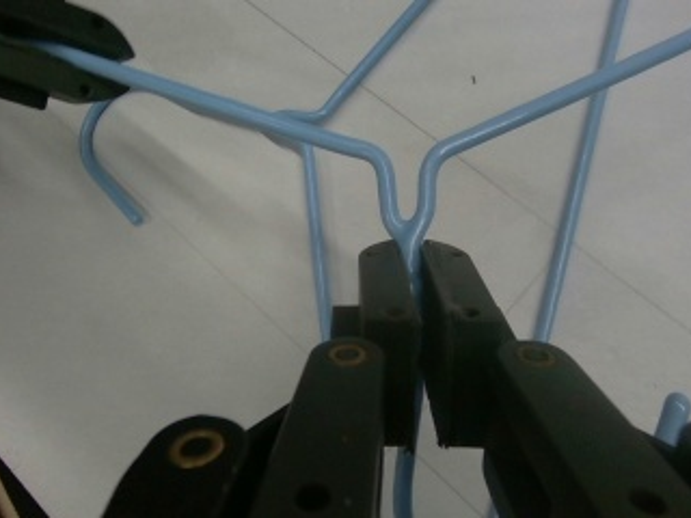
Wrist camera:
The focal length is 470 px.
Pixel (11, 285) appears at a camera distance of 19.6 cm.
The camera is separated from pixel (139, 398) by 18.0 cm.
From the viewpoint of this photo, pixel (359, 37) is 18.9 cm away.
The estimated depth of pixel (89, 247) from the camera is 19.4 cm.
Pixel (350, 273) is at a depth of 17.4 cm.
